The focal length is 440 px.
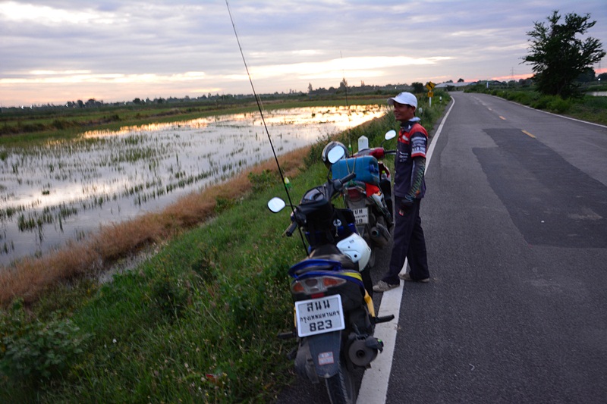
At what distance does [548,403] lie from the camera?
275 centimetres

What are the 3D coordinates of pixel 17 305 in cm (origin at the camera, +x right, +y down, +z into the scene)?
(-344, 125, 529)

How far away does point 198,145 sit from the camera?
24.9 metres

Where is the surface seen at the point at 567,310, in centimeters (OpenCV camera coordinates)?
(234, 96, 389)

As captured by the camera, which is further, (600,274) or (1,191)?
(1,191)

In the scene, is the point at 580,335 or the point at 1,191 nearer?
the point at 580,335

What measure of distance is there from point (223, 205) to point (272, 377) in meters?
8.62

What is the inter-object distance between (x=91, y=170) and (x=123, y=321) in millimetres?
14441

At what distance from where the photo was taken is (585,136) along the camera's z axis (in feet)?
48.3

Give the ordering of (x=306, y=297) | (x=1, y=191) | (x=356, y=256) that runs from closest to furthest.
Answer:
(x=306, y=297) → (x=356, y=256) → (x=1, y=191)

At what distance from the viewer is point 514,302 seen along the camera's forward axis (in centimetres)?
408

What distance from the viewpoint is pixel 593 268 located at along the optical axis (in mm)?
4719

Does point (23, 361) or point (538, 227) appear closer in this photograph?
point (23, 361)

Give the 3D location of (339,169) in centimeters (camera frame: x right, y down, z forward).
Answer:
(42, -38, 507)

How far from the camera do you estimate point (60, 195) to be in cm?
1377

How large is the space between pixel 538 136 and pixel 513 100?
2922 cm

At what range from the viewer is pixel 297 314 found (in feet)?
8.88

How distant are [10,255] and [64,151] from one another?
54.5 feet

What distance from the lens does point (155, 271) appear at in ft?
21.5

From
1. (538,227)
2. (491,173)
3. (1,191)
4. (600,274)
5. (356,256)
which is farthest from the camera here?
(1,191)

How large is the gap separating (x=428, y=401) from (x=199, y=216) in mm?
8943

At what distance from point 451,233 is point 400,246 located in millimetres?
1927

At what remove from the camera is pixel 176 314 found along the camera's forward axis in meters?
4.62
